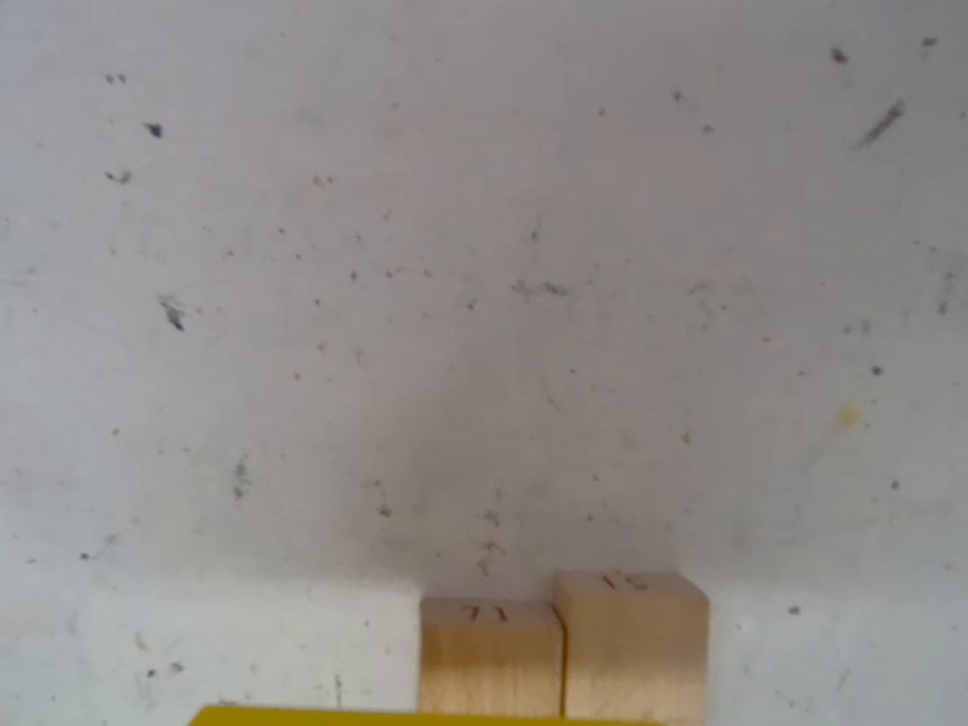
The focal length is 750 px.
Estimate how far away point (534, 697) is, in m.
0.128
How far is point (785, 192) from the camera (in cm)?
13.8
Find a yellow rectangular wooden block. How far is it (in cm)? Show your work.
Position in the image: (488, 644)
Edges: (420, 656), (562, 659)
Span in the image = √((562 - 420)² + (659 - 656)²) = 142 px
Physical span ≈ 2.4 cm
Depth = focal length · physical span / span in the image = 750 · 2.4 / 142 = 12.7 cm
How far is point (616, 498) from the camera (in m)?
0.141
